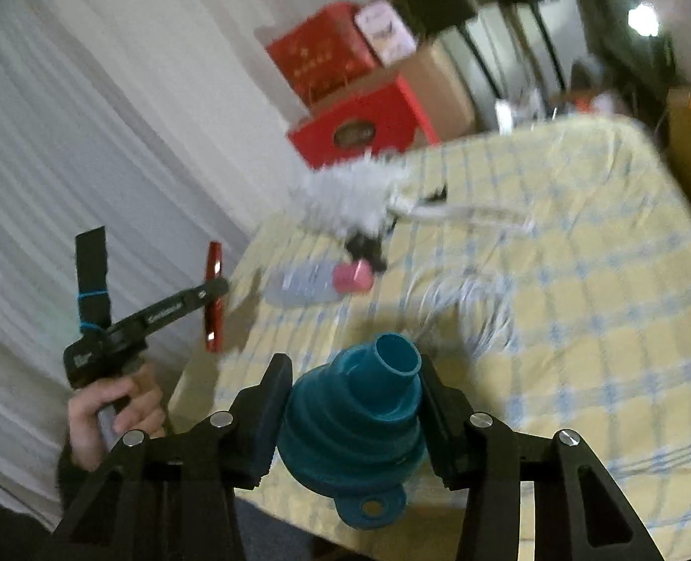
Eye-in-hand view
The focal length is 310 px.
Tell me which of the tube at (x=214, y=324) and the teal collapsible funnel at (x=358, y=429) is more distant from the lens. tube
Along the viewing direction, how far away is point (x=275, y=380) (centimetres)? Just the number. 9.5
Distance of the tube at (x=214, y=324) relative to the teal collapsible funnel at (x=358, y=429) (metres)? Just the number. 0.237
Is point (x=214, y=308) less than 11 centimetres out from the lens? no
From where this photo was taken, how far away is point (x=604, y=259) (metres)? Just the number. 0.164
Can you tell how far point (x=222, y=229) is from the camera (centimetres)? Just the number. 59.6
